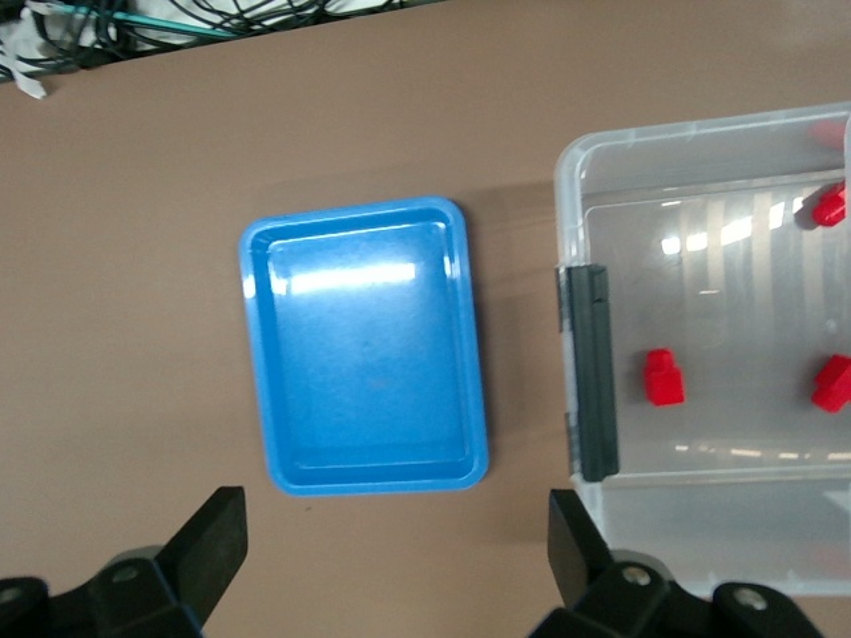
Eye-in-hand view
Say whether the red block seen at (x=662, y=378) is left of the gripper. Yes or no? No.
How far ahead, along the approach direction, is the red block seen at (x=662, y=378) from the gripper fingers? 14.5 inches.
